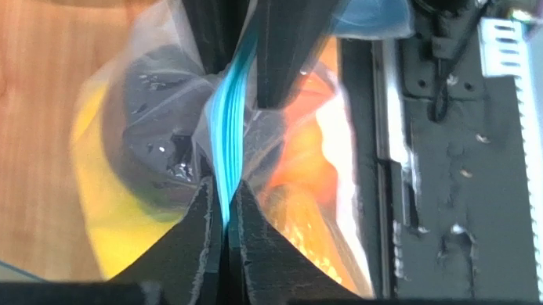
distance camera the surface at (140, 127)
16.6 cm

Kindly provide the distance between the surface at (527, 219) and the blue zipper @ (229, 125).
37.4 cm

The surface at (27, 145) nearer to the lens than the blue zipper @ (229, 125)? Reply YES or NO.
NO

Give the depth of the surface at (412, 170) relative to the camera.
40.8 cm

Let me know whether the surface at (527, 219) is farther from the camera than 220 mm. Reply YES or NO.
YES

